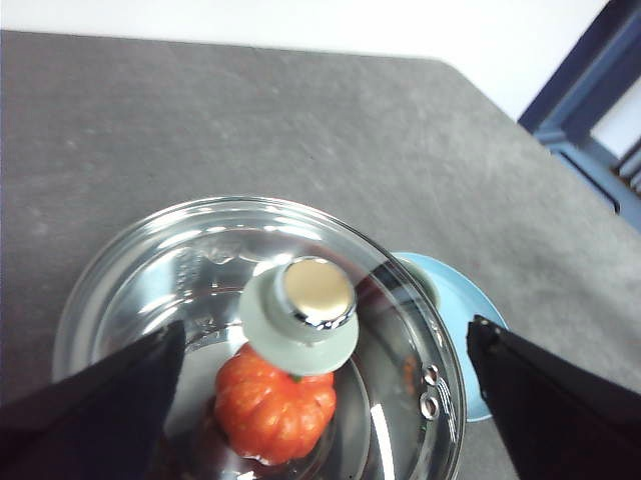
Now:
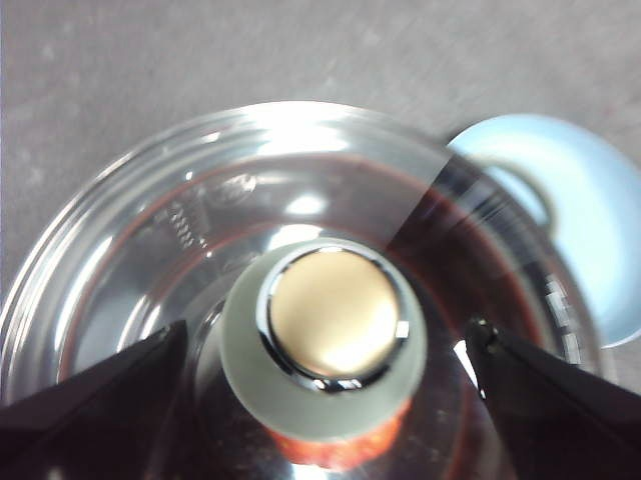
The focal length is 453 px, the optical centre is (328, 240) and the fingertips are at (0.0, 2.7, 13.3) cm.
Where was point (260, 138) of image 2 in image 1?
[259, 218]
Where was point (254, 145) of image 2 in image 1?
[255, 220]
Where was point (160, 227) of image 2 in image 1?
[172, 263]
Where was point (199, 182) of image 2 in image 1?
[211, 236]
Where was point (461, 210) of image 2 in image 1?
[389, 301]
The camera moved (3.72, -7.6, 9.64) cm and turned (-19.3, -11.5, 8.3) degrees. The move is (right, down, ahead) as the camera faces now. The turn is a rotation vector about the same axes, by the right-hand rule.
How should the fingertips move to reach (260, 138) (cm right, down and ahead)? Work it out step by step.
In image 1: (259, 218)
Lens distortion: small
Corrected for the turn = (259, 218) rotated by (19.3, 11.5, -8.3) degrees = (335, 62)
Shift in y = 62 - 138 = -76 px
Pixels from centre = 62 - 240 = -178 px
Depth = (focal length · move down - pixels from centre · move ahead) / shift = (453 · (-7.6) - (-178) · 9.64) / (-76) = (-3442.8 - (-1715.92)) / (-76) = -1726.88 / (-76) = 22.7 cm
Right of the camera = (x - centre x) · depth / focal length = (260 - 328) · 22.7 / 453 = -3.4 cm
Down from the camera = (y - centre y) · depth / focal length = (138 - 240) · 22.7 / 453 = -5.1 cm
Offset = (right, down, depth) - fingertips = (-3.4, -5.1, 22.7) - (0.0, 2.7, 13.3) = (-3.4, -7.8, 9.4) cm
Would closing now pinch that exact spot? no
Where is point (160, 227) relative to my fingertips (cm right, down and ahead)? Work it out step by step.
In image 1: (172, 263)
Lens distortion: small
Corrected for the turn = (172, 263) rotated by (19.3, 11.5, -8.3) degrees = (259, 125)
Shift in y = 125 - 227 = -102 px
Pixels from centre = 125 - 240 = -115 px
Depth = (focal length · move down - pixels from centre · move ahead) / shift = (453 · (-7.6) - (-115) · 9.64) / (-102) = (-3442.8 - (-1108.6)) / (-102) = -2334.2 / (-102) = 22.9 cm
Right of the camera = (x - centre x) · depth / focal length = (160 - 328) · 22.9 / 453 = -8.5 cm
Down from the camera = (y - centre y) · depth / focal length = (227 - 240) · 22.9 / 453 = -0.7 cm
Offset = (right, down, depth) - fingertips = (-8.5, -0.7, 22.9) - (0.0, 2.7, 13.3) = (-8.5, -3.4, 9.6) cm
Would closing now pinch that exact spot? no
